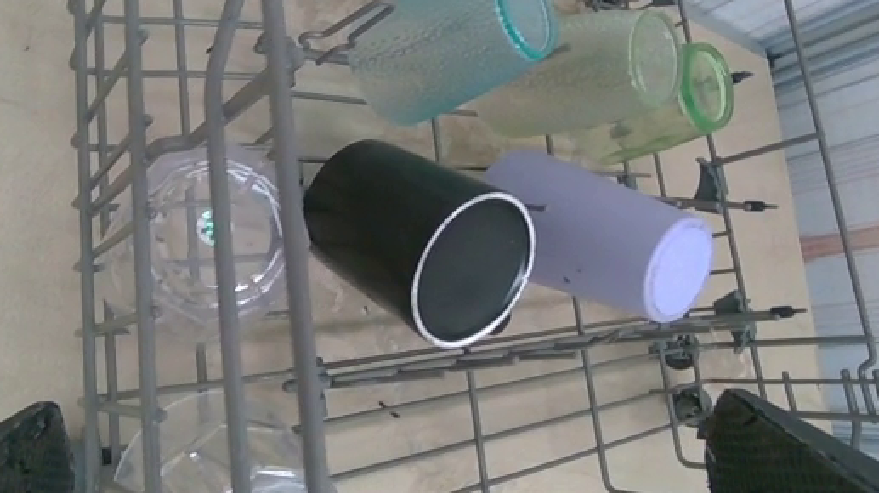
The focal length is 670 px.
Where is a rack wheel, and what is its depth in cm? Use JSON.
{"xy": [692, 407], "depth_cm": 54.0}
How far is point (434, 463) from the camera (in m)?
0.420
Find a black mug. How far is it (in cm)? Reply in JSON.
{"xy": [439, 245], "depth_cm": 30.3}
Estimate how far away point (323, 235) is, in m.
0.352
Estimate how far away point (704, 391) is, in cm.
54.6
